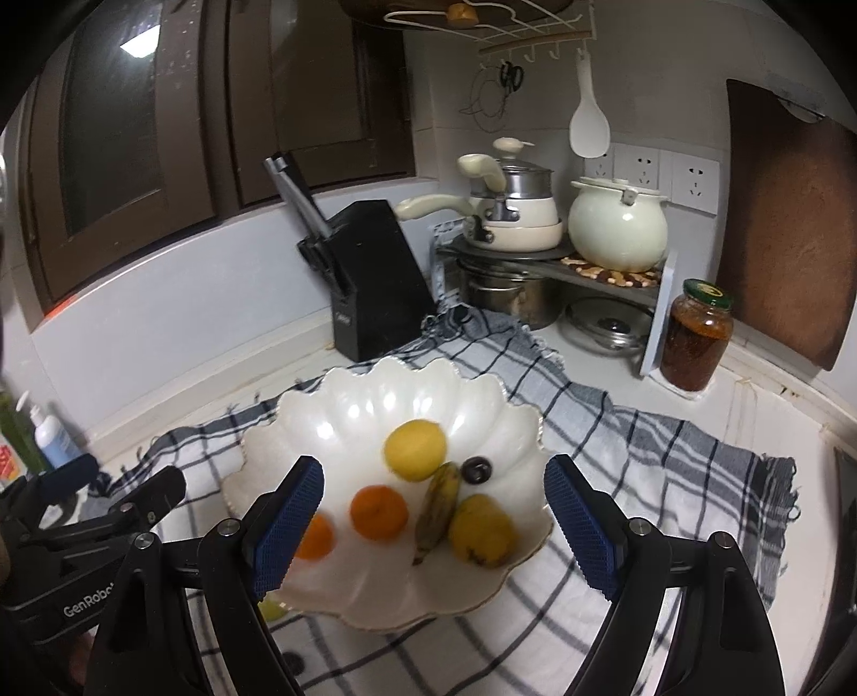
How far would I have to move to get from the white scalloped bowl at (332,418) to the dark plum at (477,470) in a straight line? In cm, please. approximately 16.8 centimeters
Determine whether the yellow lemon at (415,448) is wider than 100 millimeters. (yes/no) no
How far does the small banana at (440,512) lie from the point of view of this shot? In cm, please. approximately 24.5 centimeters
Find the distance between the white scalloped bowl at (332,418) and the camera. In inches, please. approximately 13.8 inches
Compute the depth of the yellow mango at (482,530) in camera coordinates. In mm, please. approximately 208 millimeters
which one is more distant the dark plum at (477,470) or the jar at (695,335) the jar
